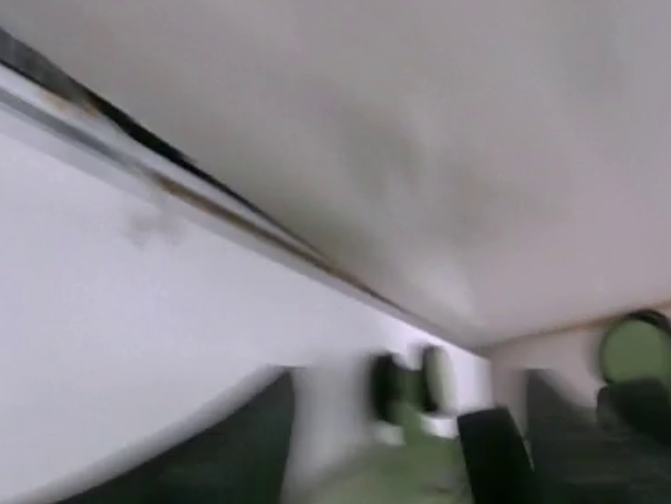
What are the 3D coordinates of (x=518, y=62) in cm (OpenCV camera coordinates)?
(8.4, -8.7, 32.1)

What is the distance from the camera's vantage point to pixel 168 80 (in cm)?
32.9

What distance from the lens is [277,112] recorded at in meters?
0.356

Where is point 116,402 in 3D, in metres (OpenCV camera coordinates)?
(-0.092, 0.064, 0.309)

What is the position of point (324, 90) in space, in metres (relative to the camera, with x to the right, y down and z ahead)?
(-0.004, -0.075, 0.340)

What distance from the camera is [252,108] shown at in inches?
13.88

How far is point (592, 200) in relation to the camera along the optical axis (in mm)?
466

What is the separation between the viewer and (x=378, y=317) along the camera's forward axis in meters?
0.566

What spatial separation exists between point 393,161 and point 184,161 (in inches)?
4.44

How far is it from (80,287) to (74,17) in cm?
10.6

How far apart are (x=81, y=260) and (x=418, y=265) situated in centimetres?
29.5

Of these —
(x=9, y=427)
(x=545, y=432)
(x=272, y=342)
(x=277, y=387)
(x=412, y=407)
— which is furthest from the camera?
(x=412, y=407)

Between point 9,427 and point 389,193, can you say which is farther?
point 389,193

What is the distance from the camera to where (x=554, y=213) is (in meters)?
0.481

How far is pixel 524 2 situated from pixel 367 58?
72mm

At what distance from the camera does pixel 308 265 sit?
1.614 feet

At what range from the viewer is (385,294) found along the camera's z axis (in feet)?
1.940

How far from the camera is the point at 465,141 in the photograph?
15.24 inches

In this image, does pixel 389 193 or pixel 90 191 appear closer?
pixel 90 191

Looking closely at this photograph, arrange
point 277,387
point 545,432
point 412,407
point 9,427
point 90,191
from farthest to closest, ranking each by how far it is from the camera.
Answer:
point 412,407, point 90,191, point 9,427, point 277,387, point 545,432

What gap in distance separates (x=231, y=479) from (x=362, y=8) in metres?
0.233

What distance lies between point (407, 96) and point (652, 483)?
286mm
